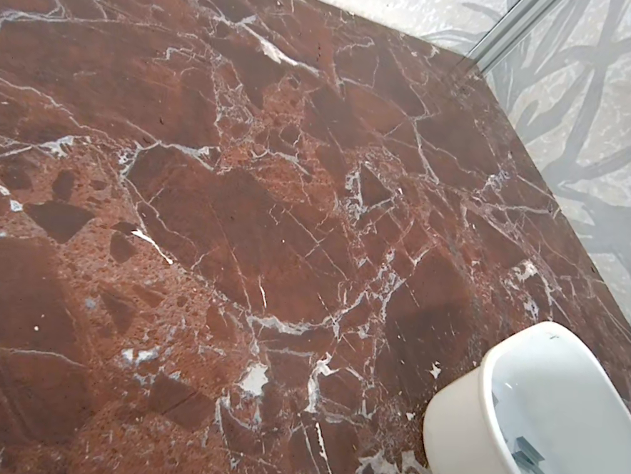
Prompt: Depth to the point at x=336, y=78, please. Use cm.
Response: 49.3 centimeters

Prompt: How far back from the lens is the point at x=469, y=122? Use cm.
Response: 64.2 centimeters

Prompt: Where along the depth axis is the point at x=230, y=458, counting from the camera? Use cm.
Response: 23.1 centimeters

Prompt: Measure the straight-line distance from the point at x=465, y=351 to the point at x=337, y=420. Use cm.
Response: 15.5 centimeters

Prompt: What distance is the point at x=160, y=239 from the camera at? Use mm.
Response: 272 millimeters

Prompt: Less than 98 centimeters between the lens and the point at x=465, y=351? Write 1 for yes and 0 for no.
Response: 1

